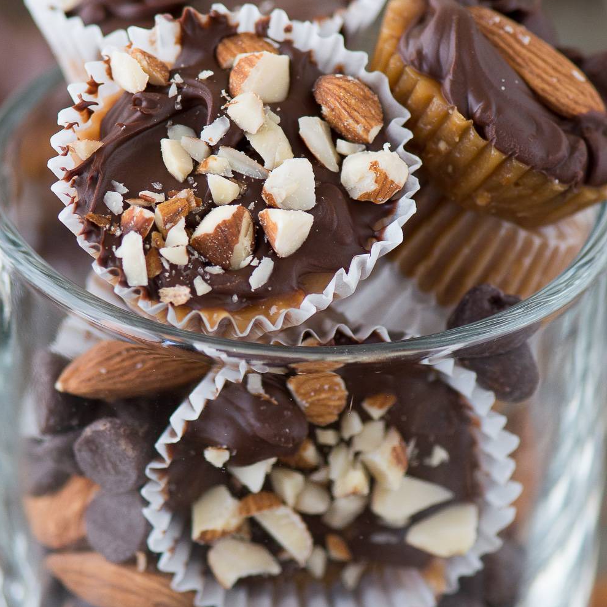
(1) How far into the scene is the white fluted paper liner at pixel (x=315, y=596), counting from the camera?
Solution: 257 mm
